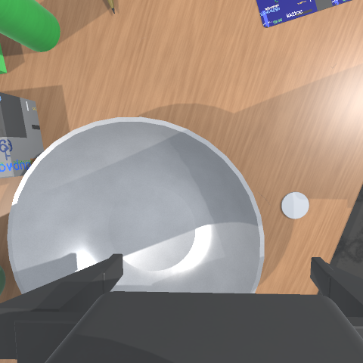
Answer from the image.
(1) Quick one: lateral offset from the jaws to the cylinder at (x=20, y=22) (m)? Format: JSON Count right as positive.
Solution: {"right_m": -0.129}
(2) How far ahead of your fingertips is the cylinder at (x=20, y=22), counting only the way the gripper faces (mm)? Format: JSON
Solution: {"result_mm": 41}
